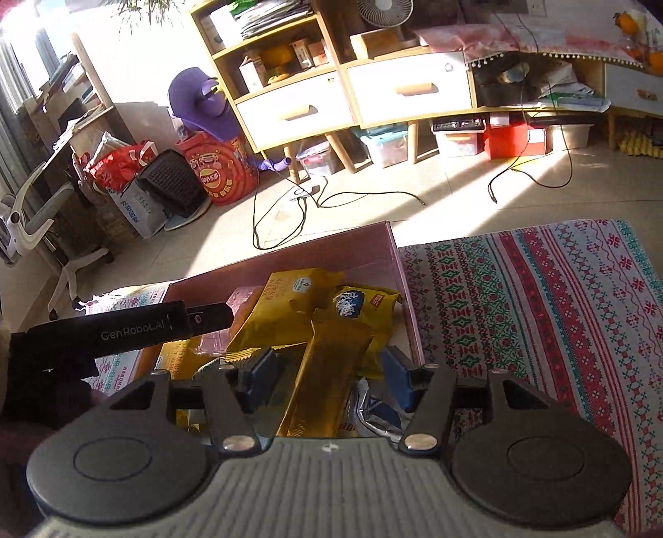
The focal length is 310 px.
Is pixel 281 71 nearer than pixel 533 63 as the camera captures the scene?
No

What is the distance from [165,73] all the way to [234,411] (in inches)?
60.69

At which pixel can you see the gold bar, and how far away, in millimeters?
(327, 372), 184 millimeters

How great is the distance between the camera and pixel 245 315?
0.26 m

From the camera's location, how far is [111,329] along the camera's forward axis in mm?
109

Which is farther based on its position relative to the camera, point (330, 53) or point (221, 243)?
point (221, 243)

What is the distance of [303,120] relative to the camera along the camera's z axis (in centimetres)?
93.1

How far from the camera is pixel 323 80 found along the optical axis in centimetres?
81.1

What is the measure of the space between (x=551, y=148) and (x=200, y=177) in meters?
1.40

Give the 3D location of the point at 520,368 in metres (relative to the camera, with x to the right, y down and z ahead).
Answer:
(0.139, 0.063, 0.187)

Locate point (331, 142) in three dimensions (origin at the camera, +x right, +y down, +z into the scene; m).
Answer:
(0.008, -0.491, 1.010)

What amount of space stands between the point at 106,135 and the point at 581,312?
170.4 cm

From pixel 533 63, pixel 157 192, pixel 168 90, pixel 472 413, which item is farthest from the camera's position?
pixel 157 192

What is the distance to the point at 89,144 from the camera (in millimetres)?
1093

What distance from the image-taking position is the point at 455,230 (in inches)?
29.71

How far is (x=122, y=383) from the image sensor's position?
30.2cm

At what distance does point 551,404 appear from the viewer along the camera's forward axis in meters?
0.06

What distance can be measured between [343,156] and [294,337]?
97.7 centimetres
